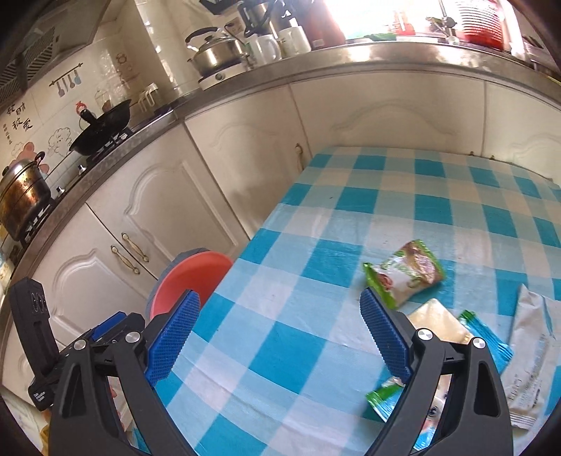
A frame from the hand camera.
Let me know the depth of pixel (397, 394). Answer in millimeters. 110 millimeters, roughly.
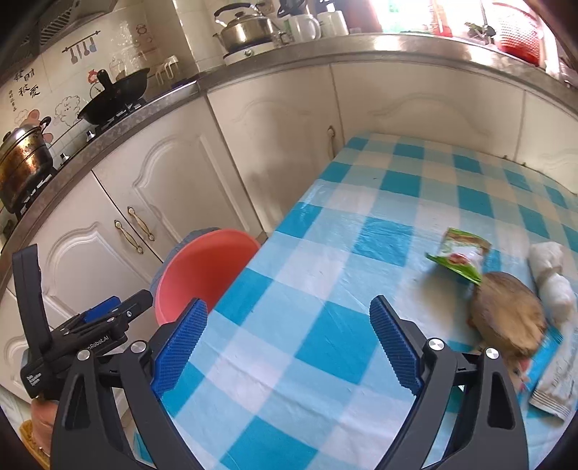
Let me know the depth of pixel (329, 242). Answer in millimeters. 232 millimeters, roughly.
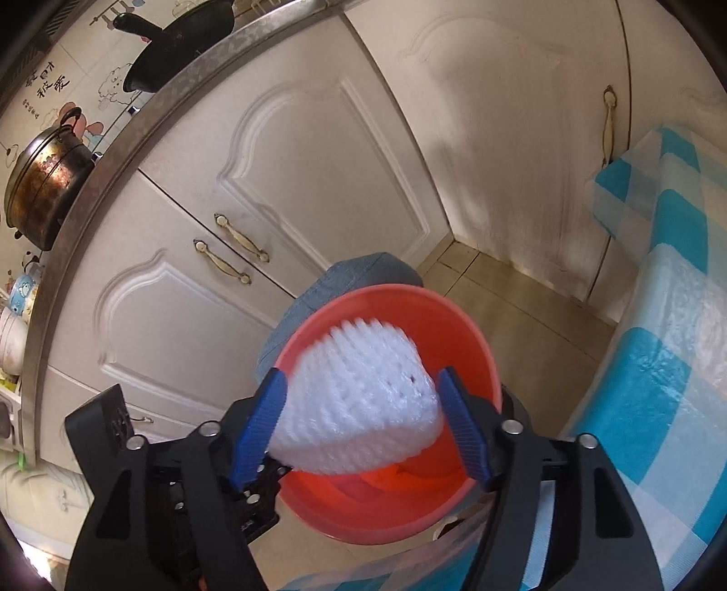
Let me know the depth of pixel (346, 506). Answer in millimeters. 207 millimeters, roughly.
